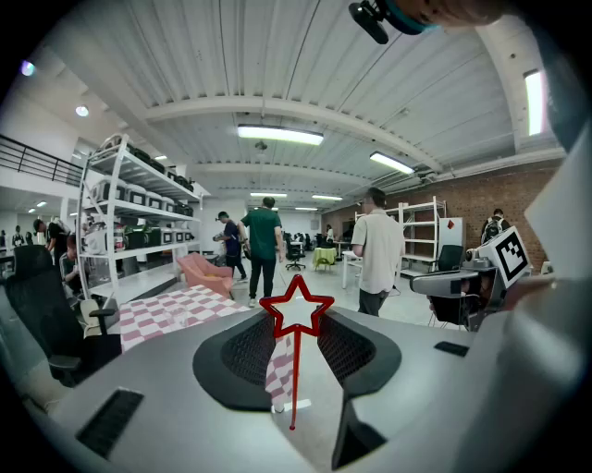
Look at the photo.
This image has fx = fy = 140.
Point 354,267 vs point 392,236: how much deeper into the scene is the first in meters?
Around 3.30 m deeper.
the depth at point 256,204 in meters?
The depth is 5.72 m.
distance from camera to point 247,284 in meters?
The depth is 3.09 m.
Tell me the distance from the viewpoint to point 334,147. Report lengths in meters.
Roughly 2.43 m from the viewpoint.
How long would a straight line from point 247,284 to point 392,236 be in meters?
I'd say 3.03 m.
